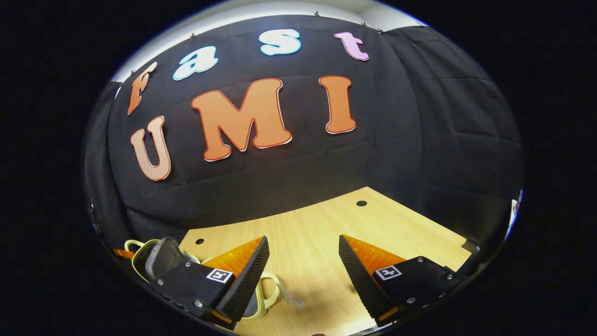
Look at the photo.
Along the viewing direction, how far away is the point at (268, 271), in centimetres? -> 37.8 centimetres.
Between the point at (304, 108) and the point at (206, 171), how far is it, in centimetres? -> 46.9 centimetres.
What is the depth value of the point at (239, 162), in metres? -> 0.533 metres.
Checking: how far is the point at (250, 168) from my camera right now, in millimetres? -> 558 millimetres.
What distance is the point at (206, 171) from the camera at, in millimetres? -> 507 millimetres.
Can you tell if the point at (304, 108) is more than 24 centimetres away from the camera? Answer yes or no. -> Yes.
